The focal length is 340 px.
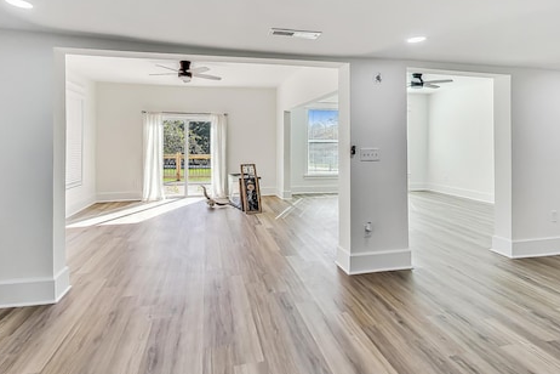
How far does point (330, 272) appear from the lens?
343 centimetres

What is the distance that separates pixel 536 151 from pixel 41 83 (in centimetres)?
508

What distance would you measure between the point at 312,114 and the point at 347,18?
22.9ft

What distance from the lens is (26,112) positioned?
260cm

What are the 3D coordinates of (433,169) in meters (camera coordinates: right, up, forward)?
(4.38, 0.50, 9.63)

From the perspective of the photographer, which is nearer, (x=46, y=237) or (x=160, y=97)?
(x=46, y=237)

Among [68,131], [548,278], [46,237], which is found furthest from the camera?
[68,131]

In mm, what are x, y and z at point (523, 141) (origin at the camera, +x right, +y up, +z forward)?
(2809, 526, 3914)

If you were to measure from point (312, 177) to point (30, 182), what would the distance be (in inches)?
286

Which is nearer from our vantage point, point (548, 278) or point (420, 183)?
point (548, 278)

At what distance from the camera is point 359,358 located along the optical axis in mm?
2002

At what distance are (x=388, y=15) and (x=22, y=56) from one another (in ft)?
9.03

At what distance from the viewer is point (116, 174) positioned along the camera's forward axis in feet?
25.7

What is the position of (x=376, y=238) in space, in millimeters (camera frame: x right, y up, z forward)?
(995, -532, 3481)

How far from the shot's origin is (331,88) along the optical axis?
5090mm

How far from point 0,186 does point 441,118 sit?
954cm

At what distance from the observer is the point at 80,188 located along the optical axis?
6777 mm

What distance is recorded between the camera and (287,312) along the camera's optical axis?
8.43 feet

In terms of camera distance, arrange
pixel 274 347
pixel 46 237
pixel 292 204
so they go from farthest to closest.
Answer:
pixel 292 204, pixel 46 237, pixel 274 347

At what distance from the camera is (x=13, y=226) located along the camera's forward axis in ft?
8.57

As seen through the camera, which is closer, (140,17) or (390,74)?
(140,17)

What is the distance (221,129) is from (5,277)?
5978 millimetres

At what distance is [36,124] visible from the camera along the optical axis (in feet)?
8.61
